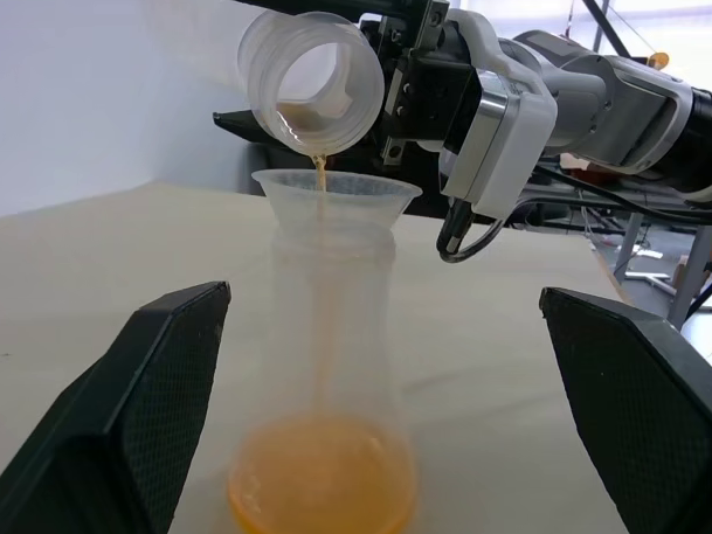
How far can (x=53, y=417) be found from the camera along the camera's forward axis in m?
0.057

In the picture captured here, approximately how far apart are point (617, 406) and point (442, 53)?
0.158 meters

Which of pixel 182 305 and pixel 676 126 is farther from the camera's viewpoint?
pixel 676 126

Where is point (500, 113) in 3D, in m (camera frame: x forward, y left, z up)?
(0.163, -0.051, 0.054)

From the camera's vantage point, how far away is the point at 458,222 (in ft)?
0.667

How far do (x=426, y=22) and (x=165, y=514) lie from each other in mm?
180

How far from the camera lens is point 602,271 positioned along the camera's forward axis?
23.19 inches

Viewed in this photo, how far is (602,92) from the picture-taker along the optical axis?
244 mm

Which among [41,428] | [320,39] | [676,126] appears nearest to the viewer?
[41,428]

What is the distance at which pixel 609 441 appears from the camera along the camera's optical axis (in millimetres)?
74

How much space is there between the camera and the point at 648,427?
66mm

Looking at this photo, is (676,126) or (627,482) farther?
(676,126)

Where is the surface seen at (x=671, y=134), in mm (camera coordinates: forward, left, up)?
(251, -173, 73)

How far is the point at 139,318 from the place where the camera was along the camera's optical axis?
7.2 cm

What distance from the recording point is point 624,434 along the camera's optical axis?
0.231 ft

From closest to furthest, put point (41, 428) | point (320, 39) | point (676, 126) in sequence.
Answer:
1. point (41, 428)
2. point (320, 39)
3. point (676, 126)

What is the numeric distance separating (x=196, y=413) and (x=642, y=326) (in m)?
0.075

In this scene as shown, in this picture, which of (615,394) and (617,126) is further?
(617,126)

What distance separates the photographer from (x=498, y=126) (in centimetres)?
16.5

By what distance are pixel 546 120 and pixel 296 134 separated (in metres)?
0.094

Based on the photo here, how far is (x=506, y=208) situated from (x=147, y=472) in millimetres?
162

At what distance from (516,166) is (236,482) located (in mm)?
190

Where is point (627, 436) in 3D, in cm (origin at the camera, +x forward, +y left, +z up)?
(7.0, -4.2, -2.6)
